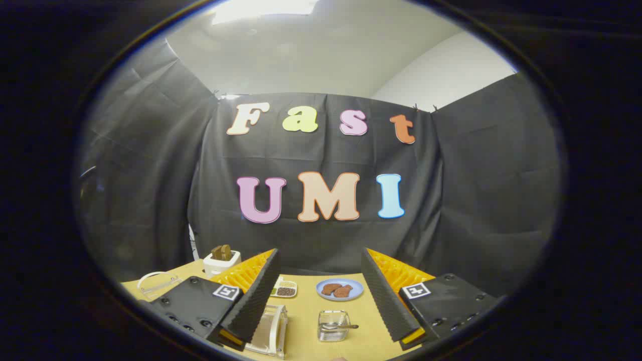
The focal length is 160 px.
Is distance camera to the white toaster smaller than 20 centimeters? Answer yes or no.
no
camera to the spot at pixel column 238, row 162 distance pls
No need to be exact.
That's 97 centimeters.
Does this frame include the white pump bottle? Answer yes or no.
no
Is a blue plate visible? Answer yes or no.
yes
